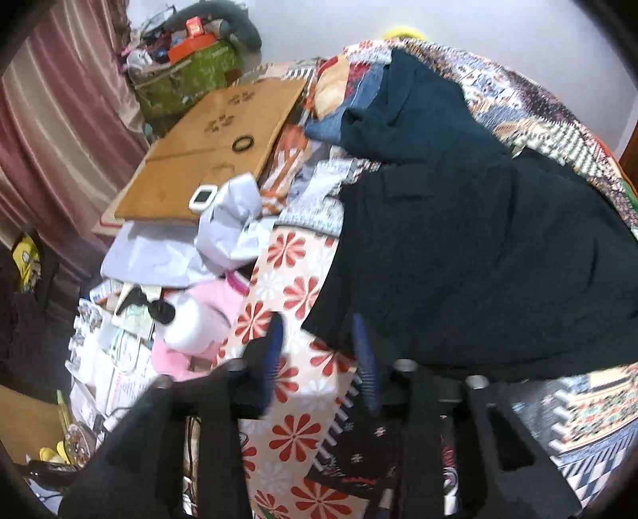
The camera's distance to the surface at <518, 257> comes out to 0.13 meters.
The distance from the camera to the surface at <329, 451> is 0.12 meters.
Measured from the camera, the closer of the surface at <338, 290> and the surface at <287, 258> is the surface at <338, 290>.
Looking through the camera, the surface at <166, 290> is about 0.38 meters away.
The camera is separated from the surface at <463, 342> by 0.12 meters.
